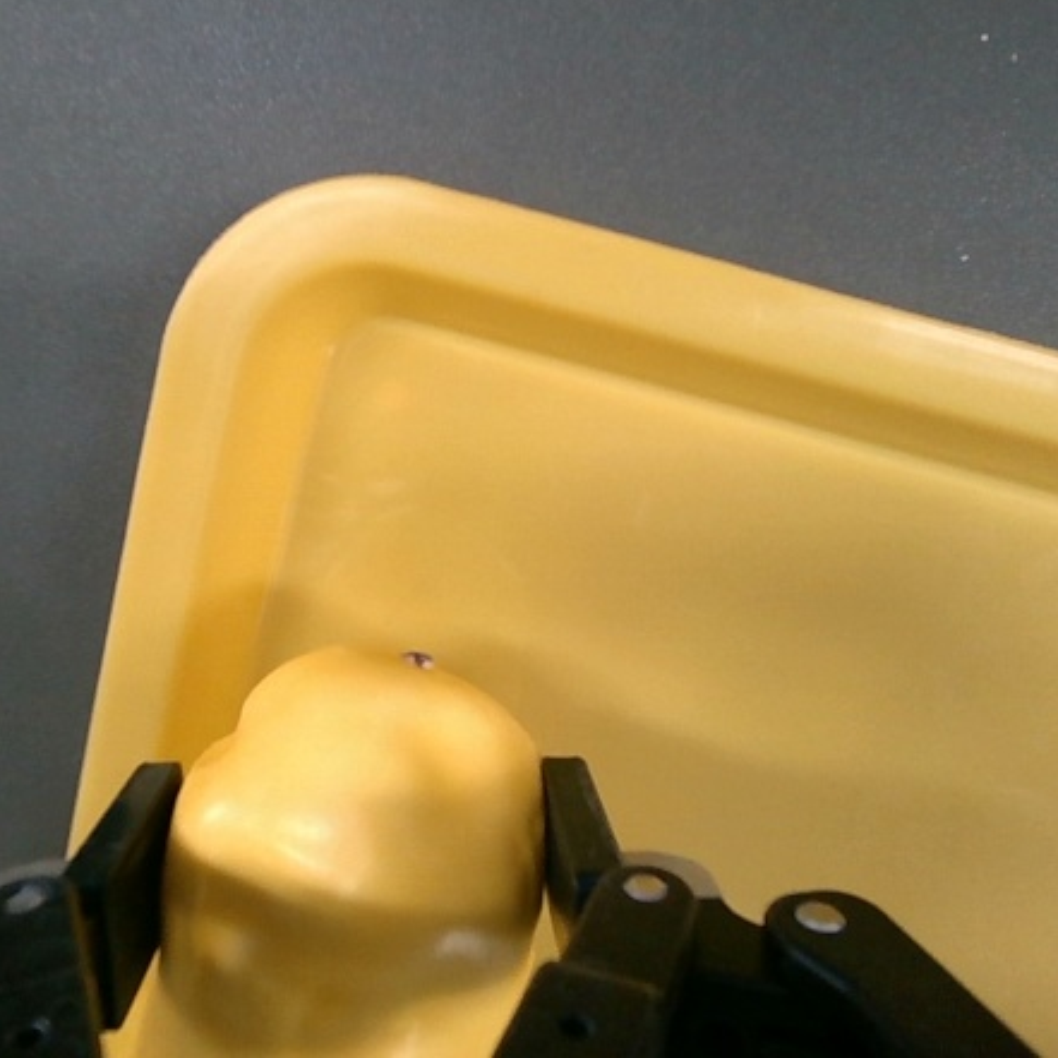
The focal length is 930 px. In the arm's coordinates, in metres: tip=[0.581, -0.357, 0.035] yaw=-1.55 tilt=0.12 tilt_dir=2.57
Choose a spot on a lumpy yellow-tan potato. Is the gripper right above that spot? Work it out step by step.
Lumpy yellow-tan potato: at (349, 855)
Spot straight below the gripper: (364, 844)
Offset right in the picture ≈ 0.002 m
Offset up in the picture ≈ 0.021 m
Picture right, in the arm's axes = (cos(yaw), sin(yaw)) = (cos(-1.55), sin(-1.55)) = (0.021, -1.000)
Picture up, in the arm's axes = (-sin(yaw), cos(yaw)) = (1.000, 0.021)
Move = offset right × picture right + offset up × picture up = 0.002 × (0.021, -1.000) + 0.021 × (1.000, 0.021) = (0.021, -0.002) m
New position = tip + move = (0.581, -0.357) + (0.021, -0.002) = (0.602, -0.359) m
Distance to move = √(0.021² + (-0.002)²) = 0.021 m
Lined up (within 0.02 m)? 0.021 ≥ 0.02, so no
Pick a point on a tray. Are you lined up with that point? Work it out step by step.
Tray: at (728, 603)
Spot straight below the gripper: (364, 844)
Offset right in the picture ≈ 0.070 m
Offset up in the picture ≈ 0.034 m
Picture right, in the arm's axes = (cos(yaw), sin(yaw)) = (cos(-1.55), sin(-1.55)) = (0.021, -1.000)
Picture up, in the arm's axes = (-sin(yaw), cos(yaw)) = (1.000, 0.021)
Move = offset right × picture right + offset up × picture up = 0.070 × (0.021, -1.000) + 0.034 × (1.000, 0.021) = (0.035, -0.069) m
New position = tip + move = (0.581, -0.357) + (0.035, -0.069) = (0.616, -0.426) m
Distance to move = √(0.035² + (-0.069)²) = 0.077 m
Lined up (within 0.02 m)? 0.077 ≥ 0.02, so no
